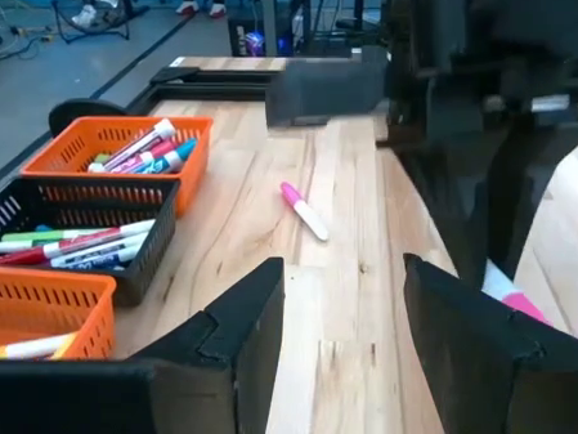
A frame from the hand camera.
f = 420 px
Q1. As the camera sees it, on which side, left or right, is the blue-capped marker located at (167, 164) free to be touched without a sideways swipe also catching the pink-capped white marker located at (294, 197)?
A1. Left

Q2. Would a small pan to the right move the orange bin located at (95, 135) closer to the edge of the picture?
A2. Yes

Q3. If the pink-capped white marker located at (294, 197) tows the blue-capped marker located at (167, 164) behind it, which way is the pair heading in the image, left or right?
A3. Right

